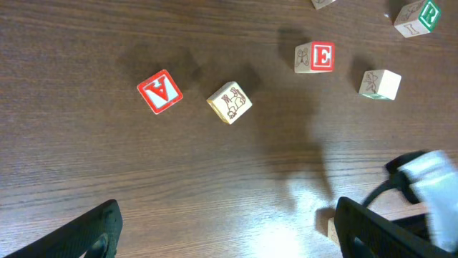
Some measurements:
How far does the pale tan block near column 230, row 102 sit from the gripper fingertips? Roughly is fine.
0.14 meters

